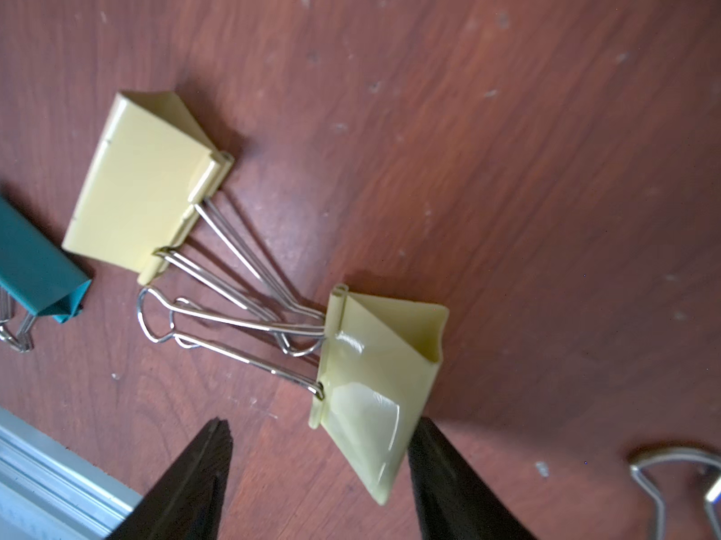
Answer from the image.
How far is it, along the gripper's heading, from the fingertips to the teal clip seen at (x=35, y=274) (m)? 0.032
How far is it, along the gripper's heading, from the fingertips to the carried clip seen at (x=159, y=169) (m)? 0.017
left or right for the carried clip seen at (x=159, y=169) left
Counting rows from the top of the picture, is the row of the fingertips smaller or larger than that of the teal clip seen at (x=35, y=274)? Larger.
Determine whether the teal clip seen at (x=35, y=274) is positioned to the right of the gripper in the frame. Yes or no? No.
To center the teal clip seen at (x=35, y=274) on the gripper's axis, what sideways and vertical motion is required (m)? 0.103 left; 0.037 up
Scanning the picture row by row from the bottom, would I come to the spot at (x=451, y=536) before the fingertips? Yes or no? Yes.
